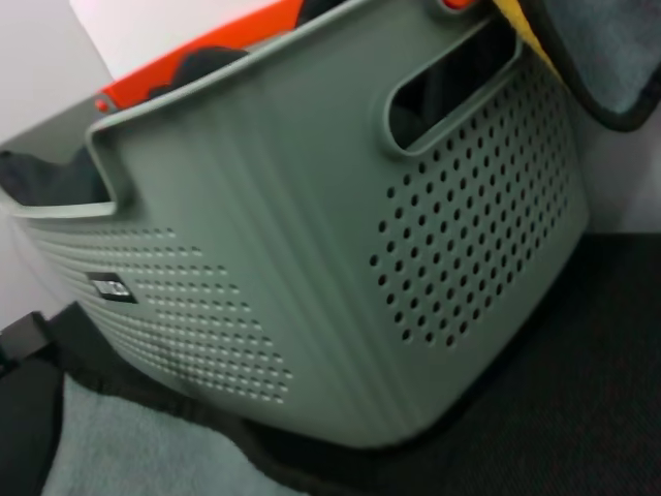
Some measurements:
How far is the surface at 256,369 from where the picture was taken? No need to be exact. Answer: About 32 centimeters.
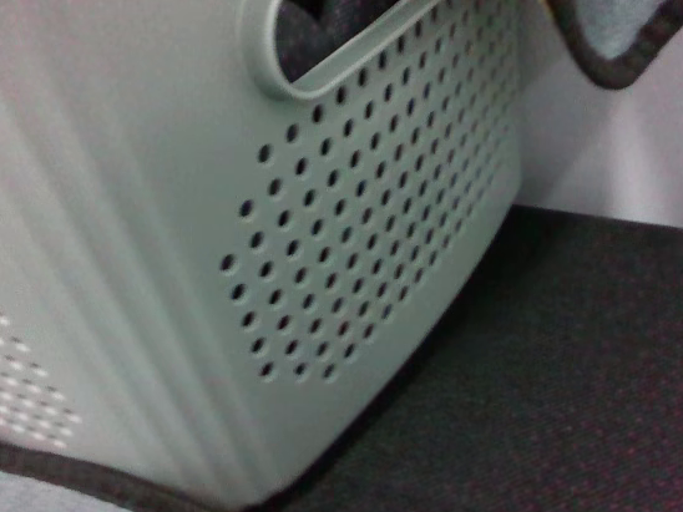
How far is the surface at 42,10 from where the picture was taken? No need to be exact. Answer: About 14 centimeters.
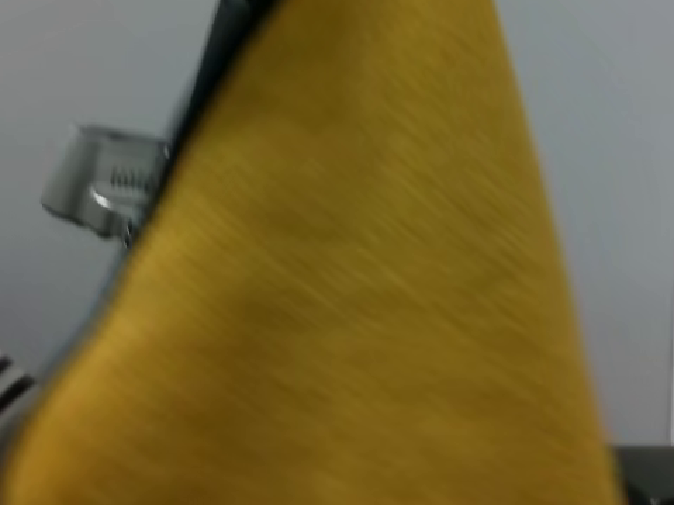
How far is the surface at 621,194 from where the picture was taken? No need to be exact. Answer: About 82 centimeters.
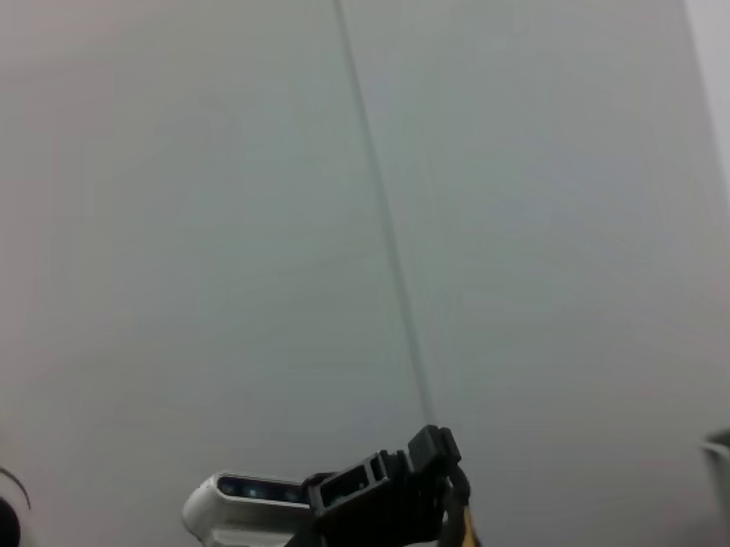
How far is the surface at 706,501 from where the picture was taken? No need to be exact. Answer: About 91 centimeters.
